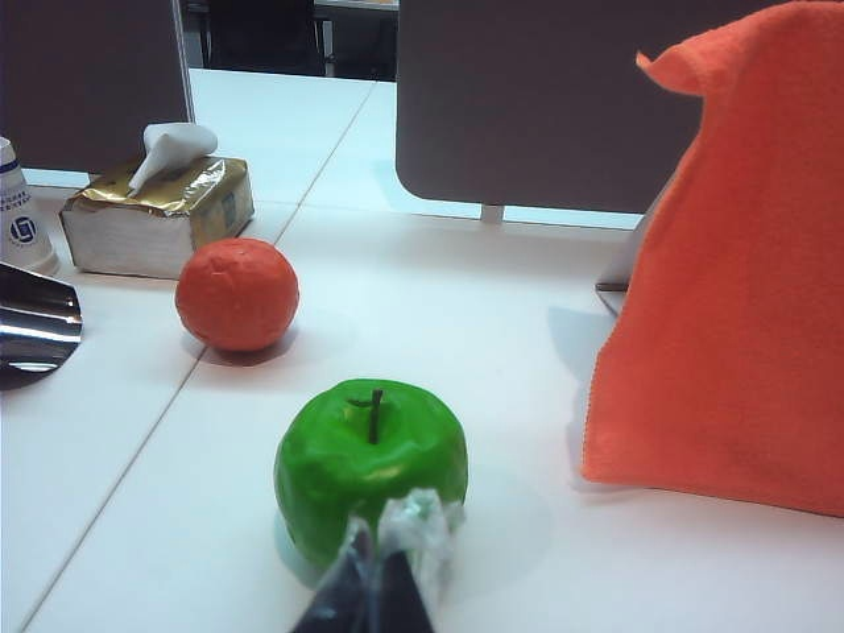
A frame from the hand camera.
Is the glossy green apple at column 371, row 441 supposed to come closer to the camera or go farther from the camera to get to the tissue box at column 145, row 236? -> Farther
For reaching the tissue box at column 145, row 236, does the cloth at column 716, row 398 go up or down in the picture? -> Up
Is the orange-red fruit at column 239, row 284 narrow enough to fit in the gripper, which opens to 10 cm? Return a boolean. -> True
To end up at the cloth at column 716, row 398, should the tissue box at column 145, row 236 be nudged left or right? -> Right
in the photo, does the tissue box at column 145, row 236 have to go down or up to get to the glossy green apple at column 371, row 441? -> Down
